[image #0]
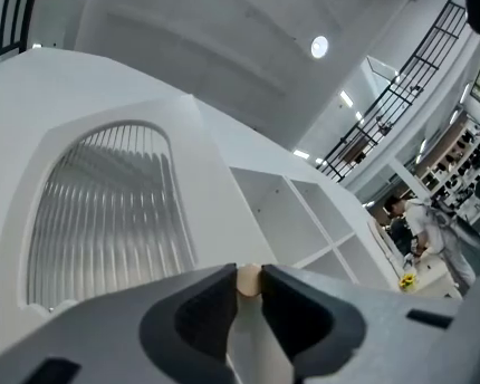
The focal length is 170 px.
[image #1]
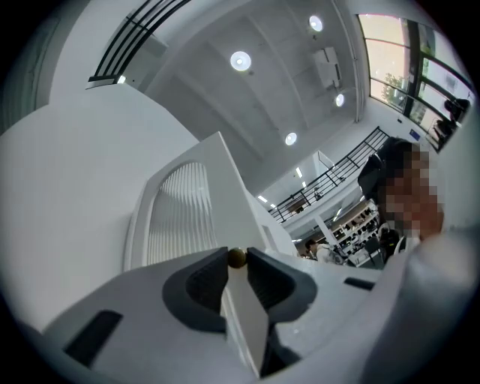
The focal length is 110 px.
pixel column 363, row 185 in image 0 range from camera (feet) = 12
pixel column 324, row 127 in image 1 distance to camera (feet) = 16
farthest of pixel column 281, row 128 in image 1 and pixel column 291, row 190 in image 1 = pixel column 291, row 190 in image 1
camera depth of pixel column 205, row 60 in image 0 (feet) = 11
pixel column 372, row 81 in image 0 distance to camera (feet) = 14
